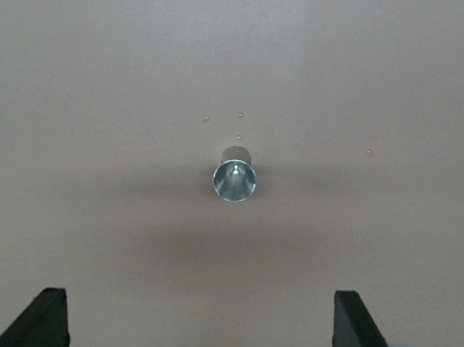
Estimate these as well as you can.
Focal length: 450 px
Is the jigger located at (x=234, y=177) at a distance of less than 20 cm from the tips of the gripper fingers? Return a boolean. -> False
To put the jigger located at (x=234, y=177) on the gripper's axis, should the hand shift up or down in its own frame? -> Down
